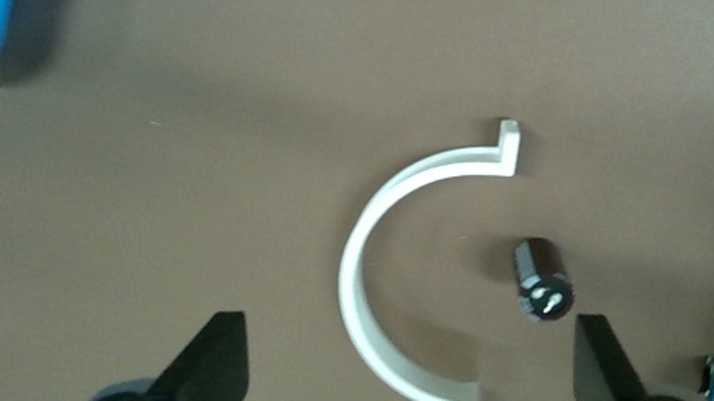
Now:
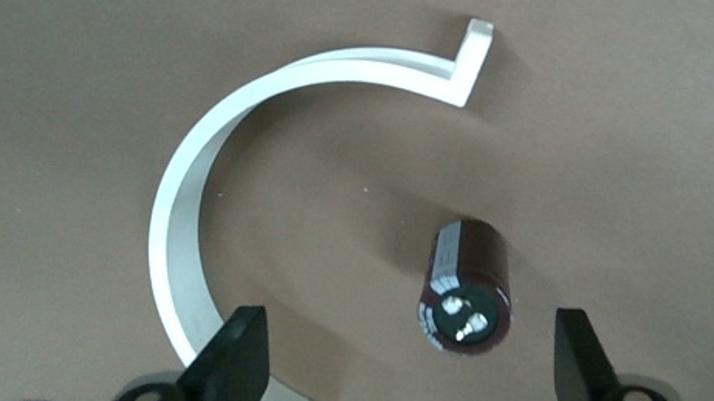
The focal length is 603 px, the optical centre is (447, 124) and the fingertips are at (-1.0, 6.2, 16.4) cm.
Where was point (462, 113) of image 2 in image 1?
[511, 178]
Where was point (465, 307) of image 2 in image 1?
[546, 292]
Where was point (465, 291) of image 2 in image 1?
[544, 282]
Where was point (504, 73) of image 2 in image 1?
[530, 146]
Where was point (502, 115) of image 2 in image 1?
[535, 170]
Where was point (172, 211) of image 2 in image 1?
[351, 289]
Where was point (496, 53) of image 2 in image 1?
[523, 137]
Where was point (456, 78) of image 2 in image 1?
[503, 161]
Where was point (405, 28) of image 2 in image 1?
[462, 134]
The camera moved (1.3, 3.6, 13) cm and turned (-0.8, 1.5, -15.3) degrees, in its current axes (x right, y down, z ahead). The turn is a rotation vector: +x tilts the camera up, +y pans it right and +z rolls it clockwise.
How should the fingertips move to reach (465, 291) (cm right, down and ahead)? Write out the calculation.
Match in image 1: (544, 282)
Lens distortion: small, but the shift is too small to rely on once the turn is undone
Depth by eye ≈ 18.6 cm
Right of the camera = (x − centre x) × depth ÷ focal length = (465 − 447) × 18.6 ÷ 603 = 0.6 cm
Down from the camera = (y − centre y) × depth ÷ focal length = (291 − 124) × 18.6 ÷ 603 = 5.2 cm
Offset = (right, down, depth) − fingertips = (0.6, 5.2, 18.6) − (-1.0, 6.2, 16.4) = (1.6, -1.0, 2.2) cm
Between the fingers? no
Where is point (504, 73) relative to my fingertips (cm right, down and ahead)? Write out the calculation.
Match in image 1: (530, 146)
Lens distortion: small
With the camera's turn undone = (530, 146) rotated by (0.8, -1.5, 15.3) degrees = (507, 157)
Disparity in y = 157 − 73 = 84 px
Pixels from centre = 157 − 124 = 33 px
Depth = (focal length × move down − pixels from centre × move ahead) ÷ disparity = (603 × 3.6 − 33 × 13) ÷ 84 = (2170.8 − 429) ÷ 84 = 1741.8 ÷ 84 = 20.7 cm
Right of the camera = (x − centre x) × depth ÷ focal length = (504 − 447) × 20.7 ÷ 603 = 2.0 cm
Down from the camera = (y − centre y) × depth ÷ focal length = (73 − 124) × 20.7 ÷ 603 = -1.8 cm
Offset = (right, down, depth) − fingertips = (2.0, -1.8, 20.7) − (-1.0, 6.2, 16.4) = (3.0, -8.0, 4.3) cm
Between the fingers? no
